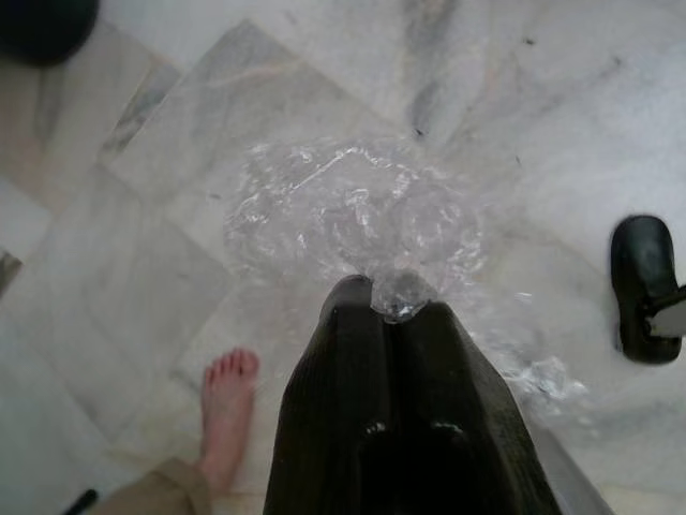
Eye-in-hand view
**Question:** Which sits further from the lens, the spot at pixel x=415, y=68 or the spot at pixel x=65, y=54?
a. the spot at pixel x=65, y=54
b. the spot at pixel x=415, y=68
**Answer:** a

**Question:** distance from camera to the spot at pixel x=340, y=237?
a. 56 mm
b. 182 mm
c. 101 mm
**Answer:** c

**Question:** which is deeper the spot at pixel x=98, y=156 or the spot at pixel x=316, y=57
a. the spot at pixel x=98, y=156
b. the spot at pixel x=316, y=57
**Answer:** a

**Question:** What distance is the spot at pixel x=194, y=438 from the camera at?
a. 747 mm
b. 454 mm
c. 2022 mm
d. 1229 mm
**Answer:** a

**Question:** At what distance from the camera does the spot at pixel x=579, y=58 appear?
a. 926 mm
b. 1455 mm
c. 590 mm
d. 2286 mm
**Answer:** c

**Question:** Kindly provide the distance between the spot at pixel x=194, y=438 and the spot at pixel x=579, y=58.
a. 1854 mm
b. 384 mm
c. 844 mm
**Answer:** c

